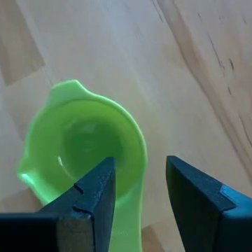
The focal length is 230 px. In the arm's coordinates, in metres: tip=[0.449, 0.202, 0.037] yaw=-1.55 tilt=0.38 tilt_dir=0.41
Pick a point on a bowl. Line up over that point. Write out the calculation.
Bowl: at (83, 143)
Spot straight below the gripper: (144, 162)
Error right in the picture ≈ -0.040 m
Error up in the picture ≈ 0.008 m
Picture right, in the arm's axes = (cos(yaw), sin(yaw)) = (cos(-1.55), sin(-1.55)) = (0.021, -1.000)
Picture up, in the arm's axes = (-sin(yaw), cos(yaw)) = (1.000, 0.021)
Move = error right * picture right + error up * picture up = -0.040 * (0.021, -1.000) + 0.008 * (1.000, 0.021) = (0.007, 0.040) m
New position = tip + move = (0.449, 0.202) + (0.007, 0.040) = (0.456, 0.242) m
Distance to move = sqrt(0.007^2 + 0.040^2) = 0.041 m
Lined up before the move (within 0.02 m)? 0.041 >= 0.02, so no
